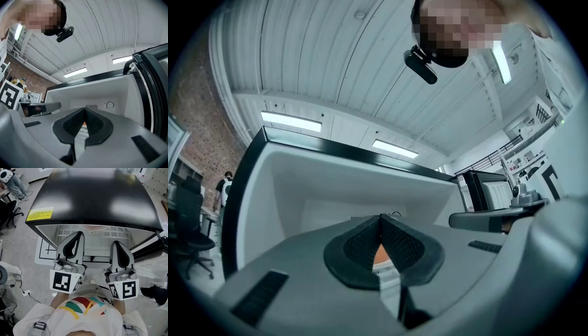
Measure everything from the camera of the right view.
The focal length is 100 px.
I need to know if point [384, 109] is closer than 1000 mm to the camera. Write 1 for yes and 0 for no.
0

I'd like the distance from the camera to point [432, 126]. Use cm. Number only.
195

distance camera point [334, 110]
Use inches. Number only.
55

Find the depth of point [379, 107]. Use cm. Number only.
161

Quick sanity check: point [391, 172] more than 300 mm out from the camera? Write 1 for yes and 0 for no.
0

